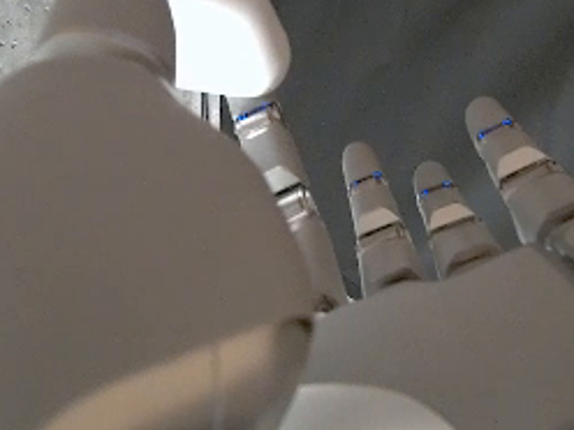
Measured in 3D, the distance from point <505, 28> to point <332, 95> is 10.8 inches.
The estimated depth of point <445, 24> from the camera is 21.5 inches.
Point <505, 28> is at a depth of 19.6 inches.
